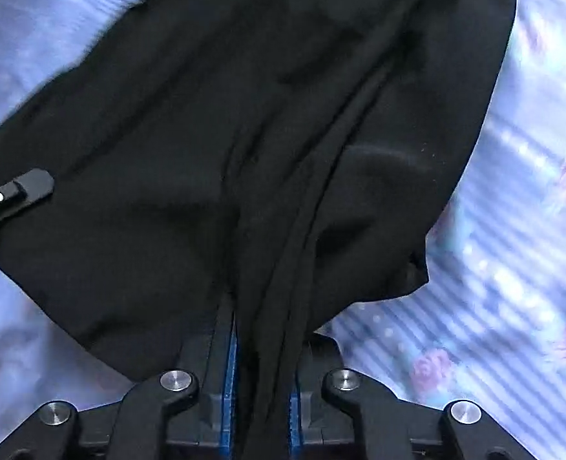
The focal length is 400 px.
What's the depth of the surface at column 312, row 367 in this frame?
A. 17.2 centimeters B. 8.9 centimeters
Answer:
B
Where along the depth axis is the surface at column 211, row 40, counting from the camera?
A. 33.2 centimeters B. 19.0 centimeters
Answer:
B
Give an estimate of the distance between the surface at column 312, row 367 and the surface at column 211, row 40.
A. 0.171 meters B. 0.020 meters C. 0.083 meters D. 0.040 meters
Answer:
A
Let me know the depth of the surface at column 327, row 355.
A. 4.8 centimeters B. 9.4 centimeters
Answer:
B
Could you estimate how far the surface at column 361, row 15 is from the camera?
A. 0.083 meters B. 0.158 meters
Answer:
B
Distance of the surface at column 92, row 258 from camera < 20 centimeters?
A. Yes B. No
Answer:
A
